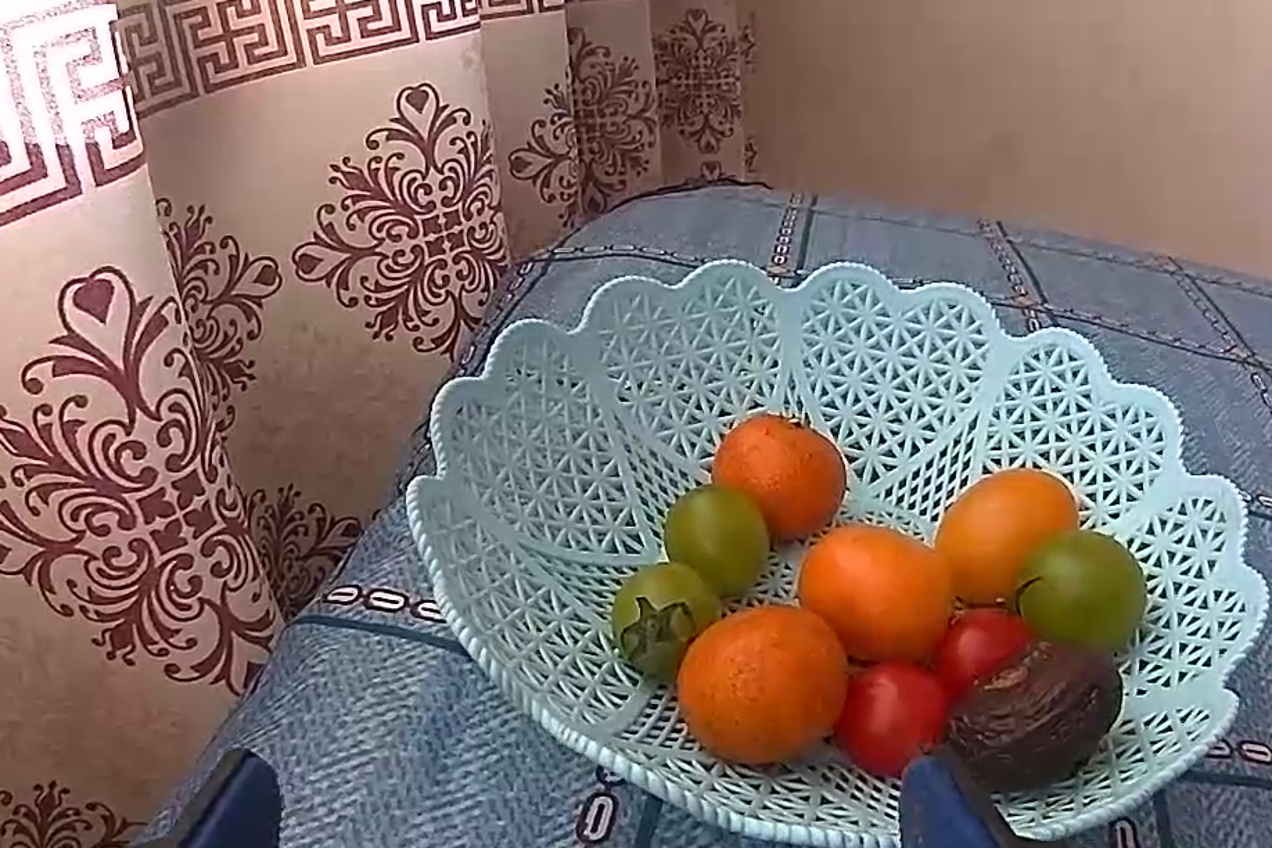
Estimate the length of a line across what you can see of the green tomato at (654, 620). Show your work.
Actual span ≈ 2.7 cm
Endpoints: (626, 659), (692, 570)
Apparent span = √((692 - 626)² + (659 - 570)²) = 111 px
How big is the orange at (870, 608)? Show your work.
Actual span ≈ 3.3 cm
Endpoints: (858, 658), (890, 529)
Apparent span = √((890 - 858)² + (658 - 529)²) = 133 px
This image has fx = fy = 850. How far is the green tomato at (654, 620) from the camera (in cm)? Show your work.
Distance = focal length × actual span / apparent span = 850 × 2.7 / 111 = 20.7 cm
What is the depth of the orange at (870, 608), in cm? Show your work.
Distance = focal length × actual span / apparent span = 850 × 3.3 / 133 = 21.1 cm
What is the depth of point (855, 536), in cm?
20.9
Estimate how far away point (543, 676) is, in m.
0.19
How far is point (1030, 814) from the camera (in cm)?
14.6
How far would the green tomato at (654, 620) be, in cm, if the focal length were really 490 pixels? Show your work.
Distance = focal length × actual span / apparent span = 490 × 2.7 / 111 = 11.9 cm
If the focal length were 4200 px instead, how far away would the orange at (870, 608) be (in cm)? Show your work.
Distance = focal length × actual span / apparent span = 4200 × 3.3 / 133 = 104.2 cm
